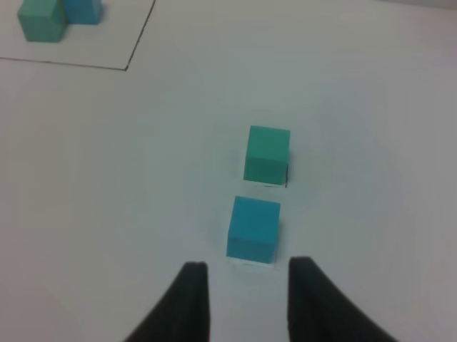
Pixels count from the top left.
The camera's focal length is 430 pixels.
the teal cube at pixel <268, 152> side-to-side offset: right 4.3 cm
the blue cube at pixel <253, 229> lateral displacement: right 2.4 cm
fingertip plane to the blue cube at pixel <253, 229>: 21.6 cm
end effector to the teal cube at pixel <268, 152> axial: 28.9 cm
